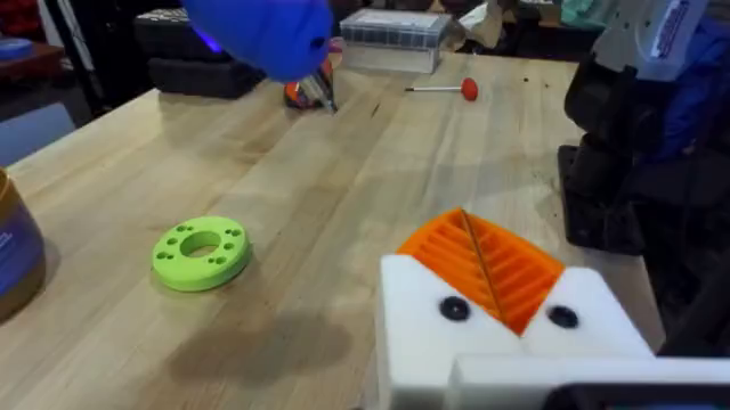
which farther the point at x=487, y=346 vs the point at x=16, y=352: the point at x=16, y=352
depth of the point at x=655, y=121: 375 mm
the point at x=211, y=355 depth value: 323 mm
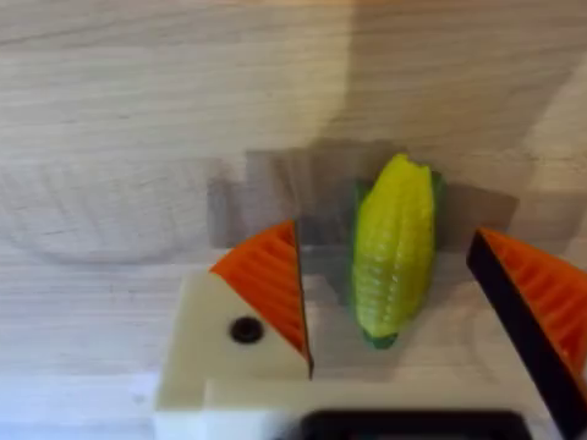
which farther the point at x=108, y=334 vs the point at x=376, y=92: the point at x=108, y=334
depth of the point at x=84, y=237: 203 mm
the point at x=137, y=339 depth value: 242 mm
